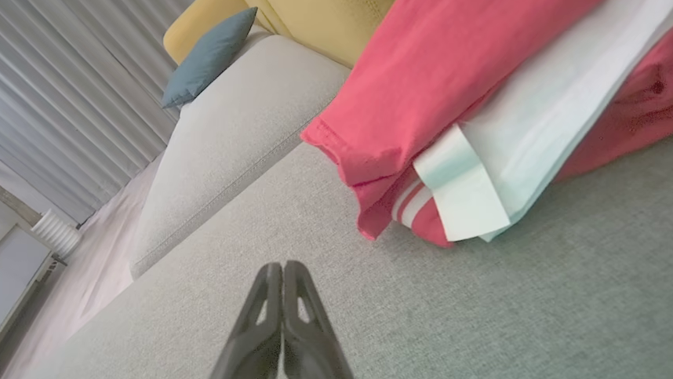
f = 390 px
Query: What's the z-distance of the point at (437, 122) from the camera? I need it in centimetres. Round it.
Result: 19 cm
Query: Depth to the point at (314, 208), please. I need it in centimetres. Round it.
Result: 30 cm
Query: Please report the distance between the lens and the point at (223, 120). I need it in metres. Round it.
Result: 0.84 m
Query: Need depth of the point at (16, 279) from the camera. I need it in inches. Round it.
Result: 90 in
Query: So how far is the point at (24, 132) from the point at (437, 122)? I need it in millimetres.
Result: 4391 mm
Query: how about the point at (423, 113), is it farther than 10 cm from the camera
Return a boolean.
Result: true
